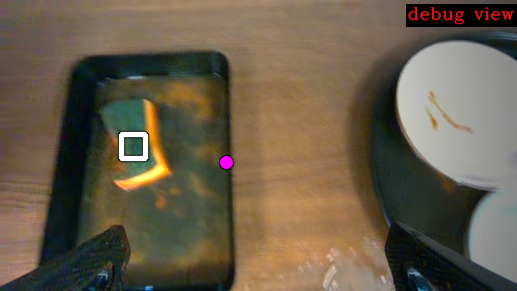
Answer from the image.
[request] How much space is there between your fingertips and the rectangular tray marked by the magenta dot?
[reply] Around 22.2 centimeters.
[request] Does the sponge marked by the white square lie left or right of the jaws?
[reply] Left.
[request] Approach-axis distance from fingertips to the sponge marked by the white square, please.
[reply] Around 18.8 centimeters.
